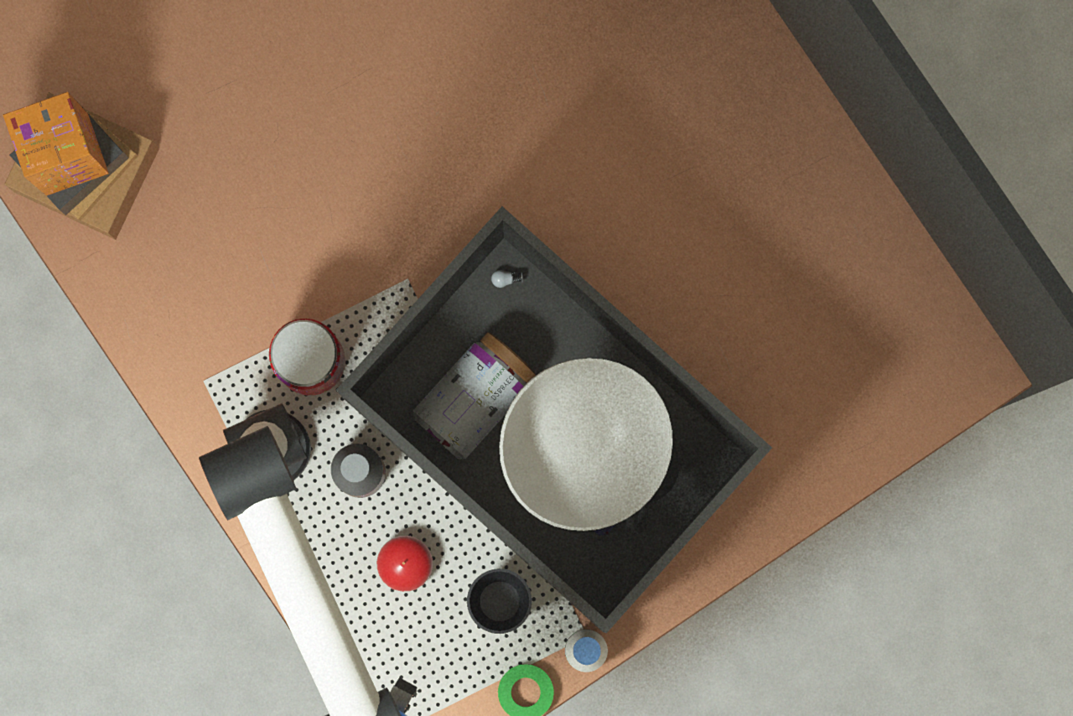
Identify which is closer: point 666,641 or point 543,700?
point 543,700

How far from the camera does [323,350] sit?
437.2 centimetres

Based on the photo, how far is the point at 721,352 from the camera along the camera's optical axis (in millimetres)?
4522

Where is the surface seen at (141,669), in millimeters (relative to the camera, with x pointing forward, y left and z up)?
(5240, 504, -397)

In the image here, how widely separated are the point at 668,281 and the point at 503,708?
0.503 metres

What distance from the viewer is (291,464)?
4.367 meters

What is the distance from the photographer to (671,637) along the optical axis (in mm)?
5244

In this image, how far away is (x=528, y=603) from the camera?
14.481 ft

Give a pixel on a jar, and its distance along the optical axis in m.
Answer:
(307, 356), 4.371 m

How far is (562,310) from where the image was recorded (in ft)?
14.825

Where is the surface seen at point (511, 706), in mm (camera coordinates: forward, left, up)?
(4477, 27, -380)

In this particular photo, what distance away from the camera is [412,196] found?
4531 millimetres

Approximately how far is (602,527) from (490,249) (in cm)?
36.4

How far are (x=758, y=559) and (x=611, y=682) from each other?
2.531ft

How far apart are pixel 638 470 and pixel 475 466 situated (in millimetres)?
239

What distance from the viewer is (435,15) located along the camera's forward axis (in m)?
4.543

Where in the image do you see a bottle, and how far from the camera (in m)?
[586,651], 4.405 m

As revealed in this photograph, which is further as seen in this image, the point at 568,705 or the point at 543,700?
the point at 568,705
